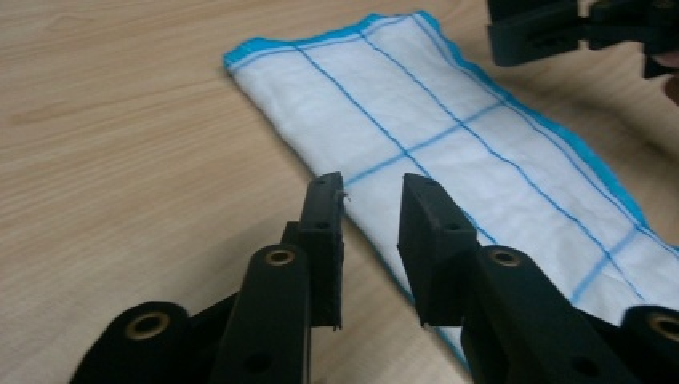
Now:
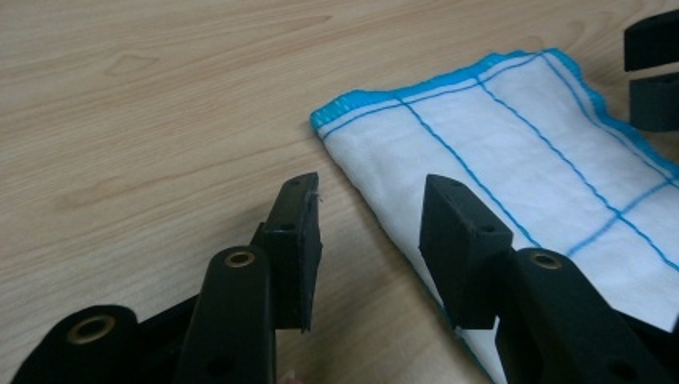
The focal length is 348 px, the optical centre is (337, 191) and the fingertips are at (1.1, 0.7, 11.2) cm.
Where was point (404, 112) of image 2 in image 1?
[297, 54]
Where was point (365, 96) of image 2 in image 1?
[266, 43]
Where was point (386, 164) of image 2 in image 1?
[283, 90]
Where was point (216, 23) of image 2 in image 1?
out of view
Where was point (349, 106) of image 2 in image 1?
[253, 49]
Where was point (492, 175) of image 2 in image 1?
[367, 97]
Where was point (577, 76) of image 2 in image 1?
[436, 29]
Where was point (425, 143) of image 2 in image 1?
[313, 75]
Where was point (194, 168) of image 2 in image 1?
[128, 97]
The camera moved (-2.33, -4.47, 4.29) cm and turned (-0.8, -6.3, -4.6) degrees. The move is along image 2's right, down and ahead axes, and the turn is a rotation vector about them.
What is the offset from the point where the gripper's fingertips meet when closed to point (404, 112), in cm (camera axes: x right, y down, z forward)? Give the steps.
In image 1: (297, 54)
Lens distortion: small
Without the rotation = (297, 54) rotated by (0.8, 6.3, 4.6) degrees = (347, 48)
Disparity in y = 48 − 112 = -64 px
Pixels from centre = 48 − 191 = -143 px
Depth = (focal length × move down − pixels from centre × move ahead) / disparity = (348 × (-4.47) − (-143) × 4.29) / (-64) = (-1555.56 − (-613.47)) / (-64) = -942.09 / (-64) = 14.7 cm
Right of the camera = (x − centre x) × depth / focal length = (404 − 337) × 14.7 / 348 = 2.8 cm
Down from the camera = (y − centre y) × depth / focal length = (112 − 191) × 14.7 / 348 = -3.3 cm
Offset = (right, down, depth) − fingertips = (2.8, -3.3, 14.7) − (1.1, 0.7, 11.2) = (1.7, -4.0, 3.5) cm
If I closed now, would that point be between the fingertips? no
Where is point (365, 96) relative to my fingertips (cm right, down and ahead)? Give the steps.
In image 1: (266, 43)
Lens distortion: small
Without the rotation = (266, 43) rotated by (0.8, 6.3, 4.6) degrees = (317, 36)
Disparity in y = 36 − 96 = -60 px
Pixels from centre = 36 − 191 = -155 px
Depth = (focal length × move down − pixels from centre × move ahead) / disparity = (348 × (-4.47) − (-155) × 4.29) / (-60) = (-1555.56 − (-664.95)) / (-60) = -890.61 / (-60) = 14.8 cm
Right of the camera = (x − centre x) × depth / focal length = (365 − 337) × 14.8 / 348 = 1.2 cm
Down from the camera = (y − centre y) × depth / focal length = (96 − 191) × 14.8 / 348 = -4.0 cm
Offset = (right, down, depth) − fingertips = (1.2, -4.0, 14.8) − (1.1, 0.7, 11.2) = (0.1, -4.7, 3.6) cm
If I closed now, would that point be between the fingertips? no
